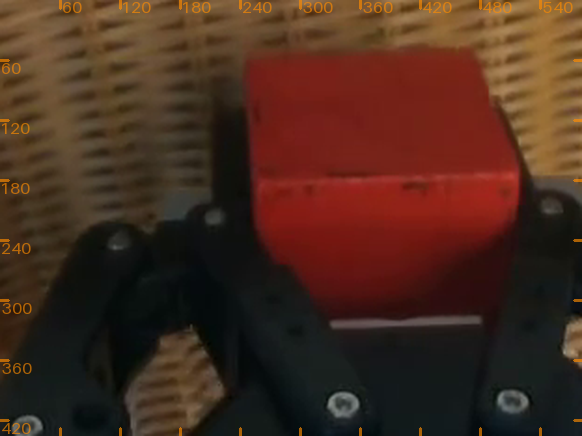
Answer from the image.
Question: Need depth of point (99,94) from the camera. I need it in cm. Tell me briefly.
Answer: Somewhere near 29.1 cm.

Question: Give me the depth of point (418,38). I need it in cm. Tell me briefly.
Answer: Looks like 29.9 cm.

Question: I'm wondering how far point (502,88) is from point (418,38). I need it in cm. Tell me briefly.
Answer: Close to 2.8 cm.

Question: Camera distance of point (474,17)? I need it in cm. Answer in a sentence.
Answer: I'd say 29.8 cm.

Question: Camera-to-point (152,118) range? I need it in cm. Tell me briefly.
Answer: 29.8 cm.

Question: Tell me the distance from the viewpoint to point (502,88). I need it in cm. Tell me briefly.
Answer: Close to 30.9 cm.

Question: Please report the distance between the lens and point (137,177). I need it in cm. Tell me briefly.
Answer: Somewhere near 30.5 cm.

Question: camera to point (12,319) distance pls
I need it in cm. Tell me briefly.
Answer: Approximately 32.1 cm.

